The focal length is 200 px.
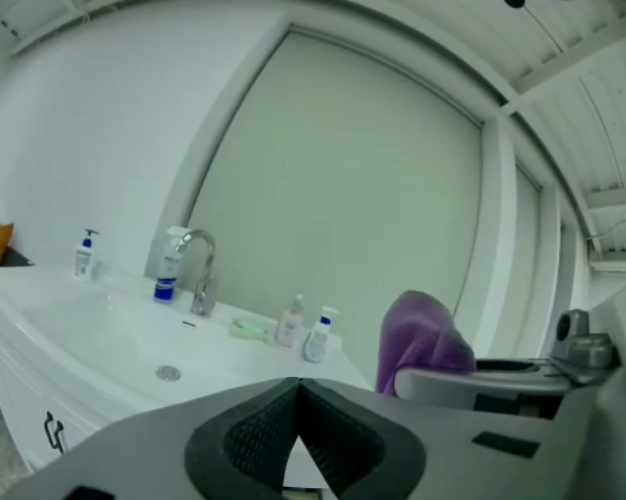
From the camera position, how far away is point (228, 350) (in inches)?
18.96

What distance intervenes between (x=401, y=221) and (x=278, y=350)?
852 millimetres

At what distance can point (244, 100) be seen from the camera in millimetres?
884

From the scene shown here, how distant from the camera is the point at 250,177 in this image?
0.856 metres

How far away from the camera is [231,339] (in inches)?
19.40

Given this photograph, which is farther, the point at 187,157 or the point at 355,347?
the point at 355,347

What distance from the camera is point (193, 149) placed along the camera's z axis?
679 millimetres

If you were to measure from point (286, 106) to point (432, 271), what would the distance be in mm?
1162

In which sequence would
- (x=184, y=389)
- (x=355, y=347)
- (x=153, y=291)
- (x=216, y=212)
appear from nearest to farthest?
(x=184, y=389) < (x=153, y=291) < (x=216, y=212) < (x=355, y=347)

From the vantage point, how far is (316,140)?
3.065 ft

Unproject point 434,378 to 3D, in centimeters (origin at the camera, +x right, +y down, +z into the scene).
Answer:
(7.6, 7.6, 9.6)

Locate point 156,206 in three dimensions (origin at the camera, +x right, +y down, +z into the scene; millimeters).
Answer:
(-562, -180, 602)

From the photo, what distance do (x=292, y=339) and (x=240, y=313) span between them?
200 millimetres

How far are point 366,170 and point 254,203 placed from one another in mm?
567

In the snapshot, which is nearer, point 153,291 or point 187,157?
point 153,291

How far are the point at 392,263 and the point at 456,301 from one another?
540 millimetres

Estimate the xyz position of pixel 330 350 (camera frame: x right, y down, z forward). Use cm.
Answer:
(6.4, 33.6, 61.1)

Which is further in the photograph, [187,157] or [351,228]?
[351,228]

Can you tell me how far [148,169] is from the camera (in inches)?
23.90

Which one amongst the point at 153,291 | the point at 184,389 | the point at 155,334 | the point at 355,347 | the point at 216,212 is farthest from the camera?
the point at 355,347

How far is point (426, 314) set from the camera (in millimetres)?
131

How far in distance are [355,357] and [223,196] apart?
0.994 metres

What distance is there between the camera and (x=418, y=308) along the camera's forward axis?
14.1 centimetres
